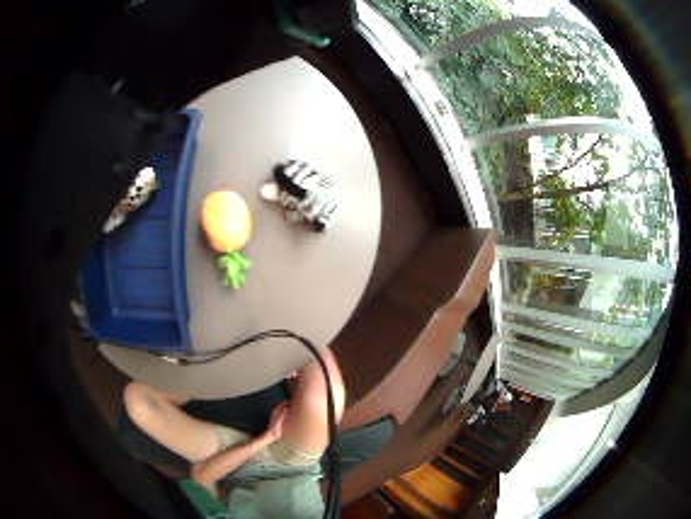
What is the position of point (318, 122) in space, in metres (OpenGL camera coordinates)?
(-0.066, 0.329, -0.365)

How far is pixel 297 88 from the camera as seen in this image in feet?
1.040

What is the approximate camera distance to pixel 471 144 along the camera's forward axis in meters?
0.988

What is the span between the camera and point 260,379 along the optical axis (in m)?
0.390

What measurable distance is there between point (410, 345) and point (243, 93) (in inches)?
40.54

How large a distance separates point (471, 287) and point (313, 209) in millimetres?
970

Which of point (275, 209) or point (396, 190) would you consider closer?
point (275, 209)

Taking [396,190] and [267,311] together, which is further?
[396,190]

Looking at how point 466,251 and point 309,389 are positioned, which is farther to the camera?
point 466,251

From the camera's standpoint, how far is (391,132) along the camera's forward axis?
3.588 ft

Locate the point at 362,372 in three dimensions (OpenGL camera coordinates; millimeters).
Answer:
(75, -520, -769)

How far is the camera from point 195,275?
0.297 metres

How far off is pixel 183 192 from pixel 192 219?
98mm

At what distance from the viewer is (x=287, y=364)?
42.3 cm

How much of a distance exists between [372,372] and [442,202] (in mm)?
1307

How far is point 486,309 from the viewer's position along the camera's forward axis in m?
2.148

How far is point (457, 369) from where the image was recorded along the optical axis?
2235 mm

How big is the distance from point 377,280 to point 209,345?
0.953 metres

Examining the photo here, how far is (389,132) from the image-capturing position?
3.560ft

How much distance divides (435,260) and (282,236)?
98.7 centimetres

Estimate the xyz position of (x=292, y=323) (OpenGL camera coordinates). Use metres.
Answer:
(-0.126, -0.155, -0.419)
